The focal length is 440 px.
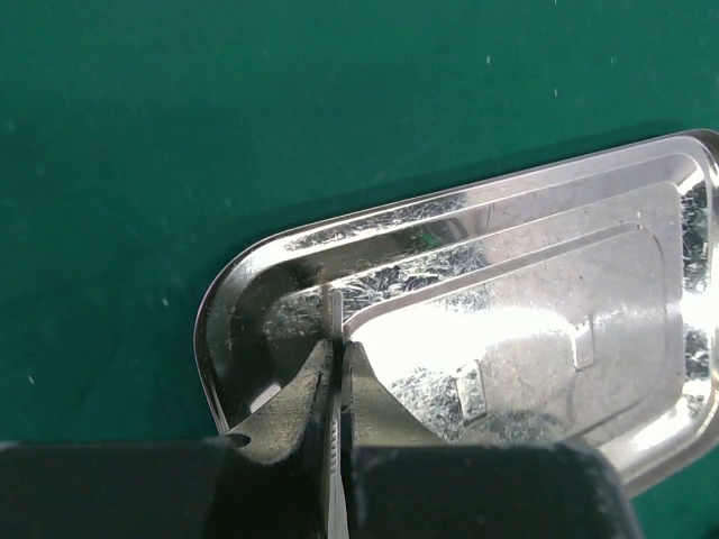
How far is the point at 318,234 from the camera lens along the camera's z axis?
0.464 ft

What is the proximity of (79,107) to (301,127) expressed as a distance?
6.0 cm

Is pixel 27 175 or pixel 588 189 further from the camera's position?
pixel 588 189

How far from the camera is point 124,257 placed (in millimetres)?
124

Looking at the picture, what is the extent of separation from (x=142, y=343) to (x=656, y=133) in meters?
0.221

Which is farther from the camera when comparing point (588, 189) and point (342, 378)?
point (588, 189)

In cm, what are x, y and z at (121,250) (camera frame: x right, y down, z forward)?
(-7.0, -0.6, 12.3)

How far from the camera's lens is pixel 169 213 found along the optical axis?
0.415ft

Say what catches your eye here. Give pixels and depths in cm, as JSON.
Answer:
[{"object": "tray", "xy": [539, 258], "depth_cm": 17.5}]

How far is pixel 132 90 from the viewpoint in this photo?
0.386 ft

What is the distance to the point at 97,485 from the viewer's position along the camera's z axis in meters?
0.032

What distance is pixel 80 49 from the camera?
0.112 meters

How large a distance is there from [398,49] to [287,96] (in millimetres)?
41

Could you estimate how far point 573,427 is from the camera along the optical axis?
7.75 inches

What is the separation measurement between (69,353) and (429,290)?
11.5 centimetres

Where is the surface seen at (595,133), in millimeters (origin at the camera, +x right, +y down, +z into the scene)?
(94, -58, 179)

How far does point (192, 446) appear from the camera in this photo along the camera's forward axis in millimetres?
34

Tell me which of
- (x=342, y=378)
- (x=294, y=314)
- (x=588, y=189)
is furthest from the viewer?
(x=588, y=189)
